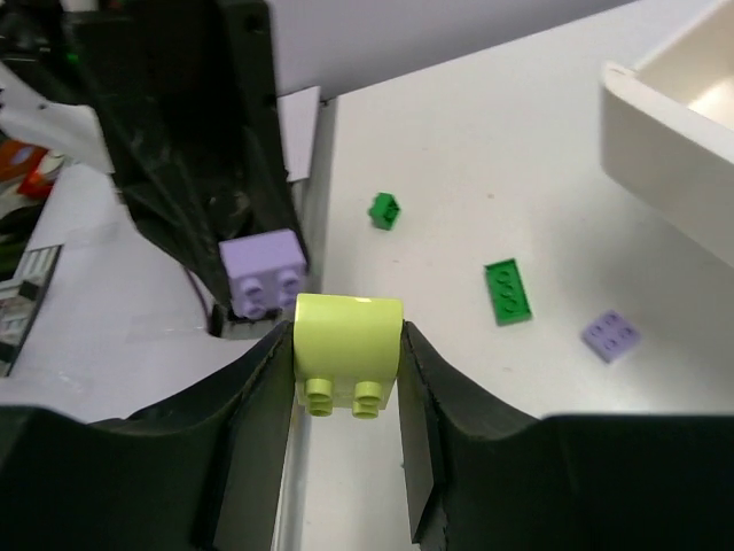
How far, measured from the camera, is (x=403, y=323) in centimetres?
14.0

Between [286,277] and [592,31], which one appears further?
[592,31]

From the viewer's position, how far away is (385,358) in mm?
133

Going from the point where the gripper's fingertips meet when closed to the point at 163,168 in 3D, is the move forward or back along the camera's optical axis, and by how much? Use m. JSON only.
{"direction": "forward", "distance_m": 0.034}

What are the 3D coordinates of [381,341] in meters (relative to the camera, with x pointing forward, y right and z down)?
(0.132, 0.004, 0.017)

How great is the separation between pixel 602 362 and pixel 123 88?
39.7cm

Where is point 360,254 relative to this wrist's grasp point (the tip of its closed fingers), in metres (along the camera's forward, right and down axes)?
(0.393, -0.002, -0.050)

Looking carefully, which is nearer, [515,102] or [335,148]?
[515,102]

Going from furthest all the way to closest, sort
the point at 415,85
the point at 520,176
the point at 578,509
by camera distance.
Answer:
the point at 415,85, the point at 520,176, the point at 578,509

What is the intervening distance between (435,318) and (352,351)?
1.127ft

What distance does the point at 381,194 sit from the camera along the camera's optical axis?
0.528m

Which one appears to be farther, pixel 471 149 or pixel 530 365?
pixel 471 149

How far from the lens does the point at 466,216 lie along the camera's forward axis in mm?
509

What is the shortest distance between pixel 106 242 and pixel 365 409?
0.768 meters

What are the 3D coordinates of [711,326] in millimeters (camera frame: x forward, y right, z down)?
(369, 286, 37)

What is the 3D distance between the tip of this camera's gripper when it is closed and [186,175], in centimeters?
10.1

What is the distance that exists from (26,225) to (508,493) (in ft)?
10.027

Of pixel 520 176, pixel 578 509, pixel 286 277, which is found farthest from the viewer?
pixel 520 176

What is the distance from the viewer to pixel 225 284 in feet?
0.644

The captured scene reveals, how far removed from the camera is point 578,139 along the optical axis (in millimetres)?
498

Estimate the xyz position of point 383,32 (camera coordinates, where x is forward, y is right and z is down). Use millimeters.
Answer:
(639, 23, -357)

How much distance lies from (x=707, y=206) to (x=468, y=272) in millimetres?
254

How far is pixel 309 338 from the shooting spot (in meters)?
0.131

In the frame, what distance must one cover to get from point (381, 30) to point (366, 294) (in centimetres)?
39.3

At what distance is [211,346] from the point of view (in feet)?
1.843

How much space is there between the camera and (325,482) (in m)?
0.434

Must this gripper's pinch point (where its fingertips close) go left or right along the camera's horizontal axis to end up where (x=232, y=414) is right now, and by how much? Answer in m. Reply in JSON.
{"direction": "left", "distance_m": 0.017}
